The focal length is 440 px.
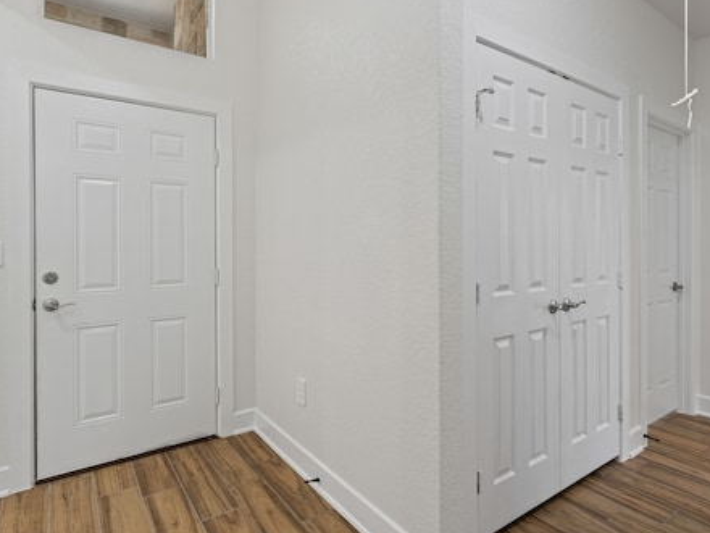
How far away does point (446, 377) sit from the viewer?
5.03 ft

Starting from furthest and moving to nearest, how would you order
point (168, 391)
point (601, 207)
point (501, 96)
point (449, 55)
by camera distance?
1. point (168, 391)
2. point (601, 207)
3. point (501, 96)
4. point (449, 55)

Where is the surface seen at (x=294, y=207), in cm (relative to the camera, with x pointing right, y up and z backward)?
(-31, 33, -244)

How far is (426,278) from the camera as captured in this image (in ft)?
5.10

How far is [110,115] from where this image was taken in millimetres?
2505

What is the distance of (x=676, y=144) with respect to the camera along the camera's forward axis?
2933 millimetres

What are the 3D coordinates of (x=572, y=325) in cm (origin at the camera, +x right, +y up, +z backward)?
(112, -30, -213)

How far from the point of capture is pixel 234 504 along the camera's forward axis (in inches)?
84.3

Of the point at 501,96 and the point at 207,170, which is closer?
the point at 501,96

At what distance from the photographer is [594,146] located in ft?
7.18

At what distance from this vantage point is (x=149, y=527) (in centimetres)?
202

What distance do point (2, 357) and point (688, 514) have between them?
131 inches

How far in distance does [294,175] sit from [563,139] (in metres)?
1.43

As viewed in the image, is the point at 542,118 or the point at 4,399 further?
the point at 4,399

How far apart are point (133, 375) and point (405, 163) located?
1998mm

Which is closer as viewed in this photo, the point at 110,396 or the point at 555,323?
the point at 555,323

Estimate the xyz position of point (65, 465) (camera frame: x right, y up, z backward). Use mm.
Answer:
(-1455, -1014, -2486)

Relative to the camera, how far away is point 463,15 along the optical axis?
1603mm

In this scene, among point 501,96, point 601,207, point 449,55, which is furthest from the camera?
point 601,207

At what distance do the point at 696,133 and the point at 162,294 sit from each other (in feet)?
12.6

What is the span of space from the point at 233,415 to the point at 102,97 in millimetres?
1977

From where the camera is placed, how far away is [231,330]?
9.46 ft

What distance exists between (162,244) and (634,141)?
9.40ft
